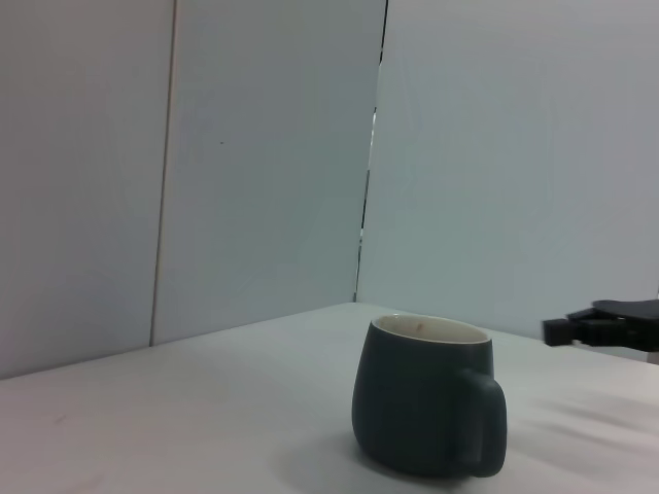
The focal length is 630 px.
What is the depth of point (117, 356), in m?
0.581
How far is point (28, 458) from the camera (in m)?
0.377
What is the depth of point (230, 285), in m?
0.701
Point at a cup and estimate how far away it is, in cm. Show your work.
Position in the image: (428, 401)
Edge pixels: (353, 396), (504, 396)
Size in the image = 504 - 353 = 151 px
Real size ≈ 10.0 cm
Depth = focal length * real size / size in the image = 630 * 10.0 / 151 = 41.7 cm
